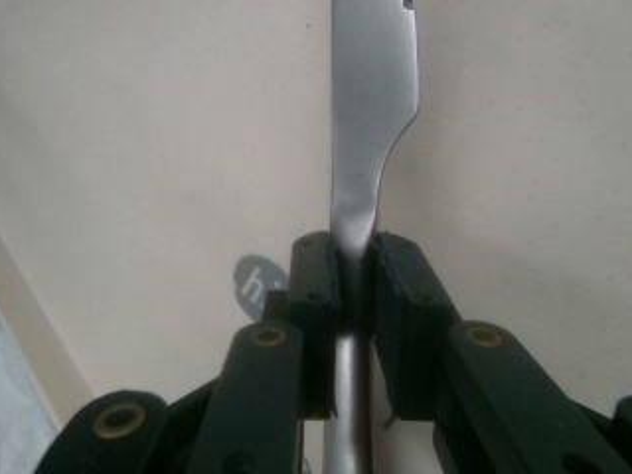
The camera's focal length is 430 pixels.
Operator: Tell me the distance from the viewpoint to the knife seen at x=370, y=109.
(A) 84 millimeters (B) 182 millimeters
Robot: (A) 84 millimeters
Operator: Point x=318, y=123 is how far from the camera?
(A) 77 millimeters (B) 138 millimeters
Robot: (B) 138 millimeters
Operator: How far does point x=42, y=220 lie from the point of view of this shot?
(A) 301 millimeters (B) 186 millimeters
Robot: (B) 186 millimeters
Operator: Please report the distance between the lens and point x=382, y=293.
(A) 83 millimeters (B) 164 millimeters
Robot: (A) 83 millimeters
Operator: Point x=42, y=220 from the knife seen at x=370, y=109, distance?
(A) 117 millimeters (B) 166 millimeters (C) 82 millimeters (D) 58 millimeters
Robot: (B) 166 millimeters
